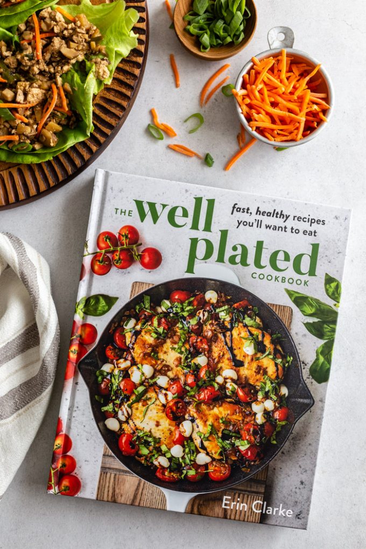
Query: Find the depth of the shredded carrot located at (48, 110). I need it in millimeters. Return JSON.
Result: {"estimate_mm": 502}
Query: Tell me the actual length of the shredded carrot located at (48, 110). I need it in millimeters. Return JSON.
Result: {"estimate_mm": 38}
Query: Is the breadth of the cookbook located at (201, 351) smaller than 300 mm? Return JSON.
Result: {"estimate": true}
Query: What does the shredded carrot located at (48, 110) measure across, in millimeters? Return JSON.
Result: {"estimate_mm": 4}
